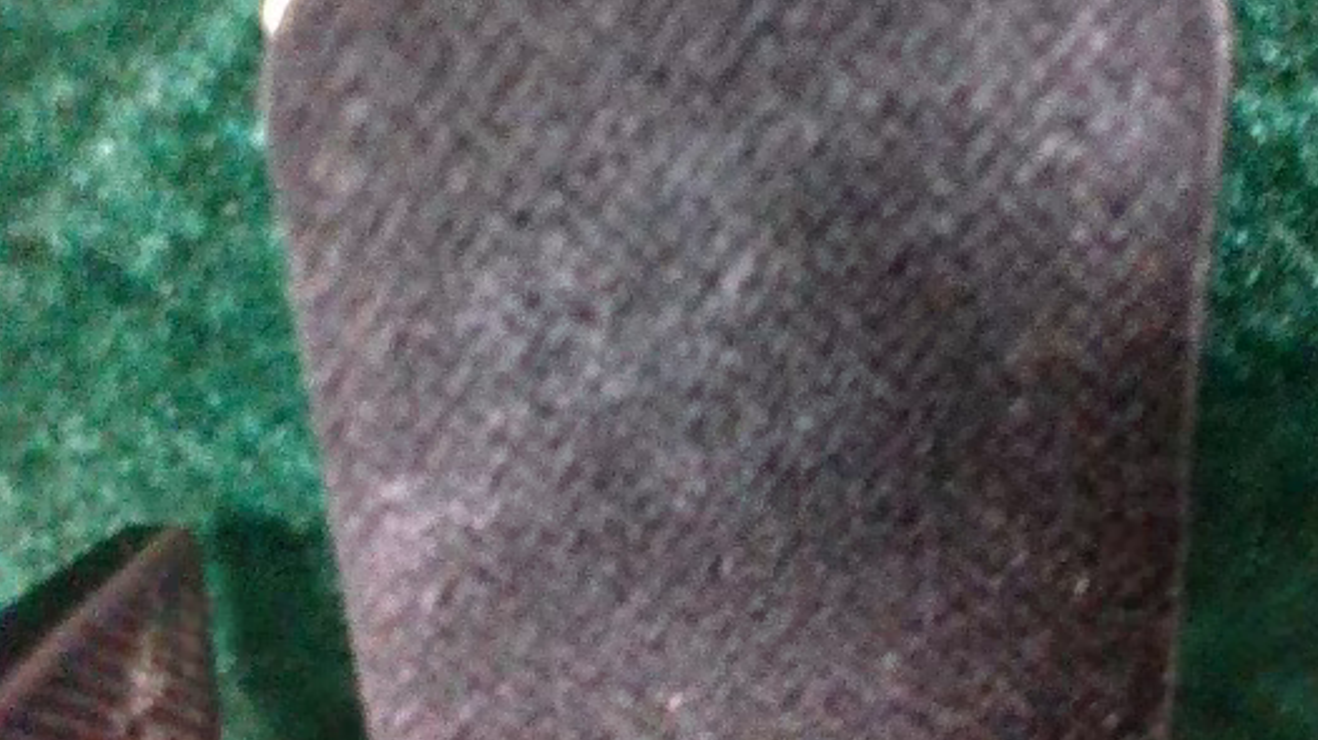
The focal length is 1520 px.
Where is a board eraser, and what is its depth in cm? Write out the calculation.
Location: (741, 282)
Edge pixels: (292, 293), (1203, 293)
Apparent size = 1203 − 292 = 911 px
Actual size ≈ 5.2 cm
Depth = focal length × actual size ÷ apparent size = 1520 × 5.2 ÷ 911 = 8.7 cm
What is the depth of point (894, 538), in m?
0.094
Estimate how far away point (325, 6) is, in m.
0.081
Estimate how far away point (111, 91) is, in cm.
11.5
